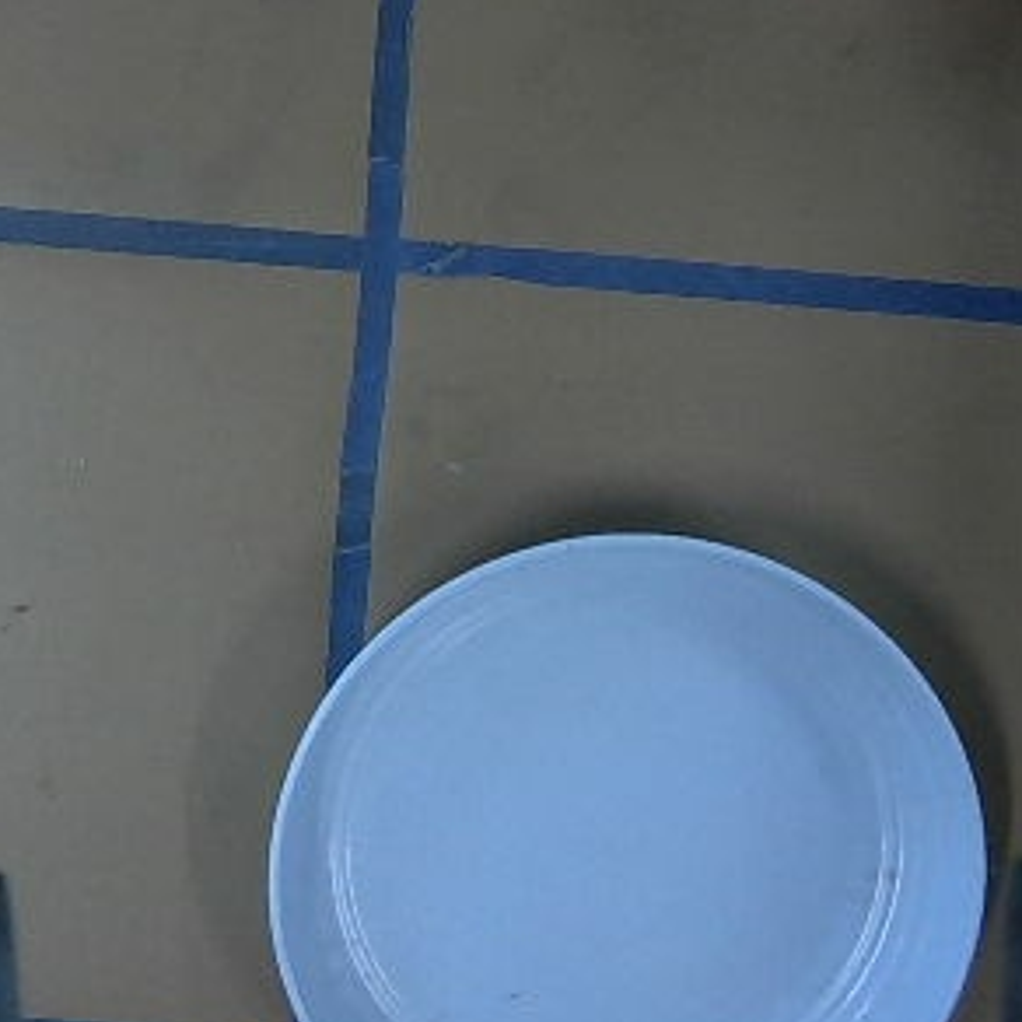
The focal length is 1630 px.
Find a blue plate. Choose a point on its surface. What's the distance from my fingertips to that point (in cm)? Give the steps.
Where the fingertips would meet: pixel (497, 904), depth ≈ 16.0 cm
Blue plate: pixel (631, 841), depth ≈ 47.4 cm
Forward = object depth - fingertip depth = 47.4 - 16.0 = 31.4 cm
Right of the fingertips ≈ 6.2 cm
Down from the fingertips ≈ 9.5 cm
Total distance = √(forward² + right² + down²) = √(31.4² + 6.2² + 9.5²) = 33.4 cm
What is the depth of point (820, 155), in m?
0.454
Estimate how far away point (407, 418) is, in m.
0.463
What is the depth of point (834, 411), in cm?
46.3
